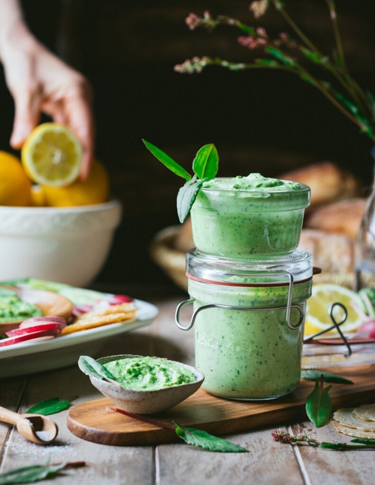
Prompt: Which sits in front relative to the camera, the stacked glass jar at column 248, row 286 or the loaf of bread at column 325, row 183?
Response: The stacked glass jar

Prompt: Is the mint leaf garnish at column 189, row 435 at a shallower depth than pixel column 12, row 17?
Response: Yes

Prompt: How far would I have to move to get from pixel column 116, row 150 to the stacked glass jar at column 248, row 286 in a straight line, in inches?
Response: 24 inches

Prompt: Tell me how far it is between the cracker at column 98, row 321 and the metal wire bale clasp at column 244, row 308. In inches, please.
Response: 6 inches

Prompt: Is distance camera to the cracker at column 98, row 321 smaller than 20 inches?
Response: No

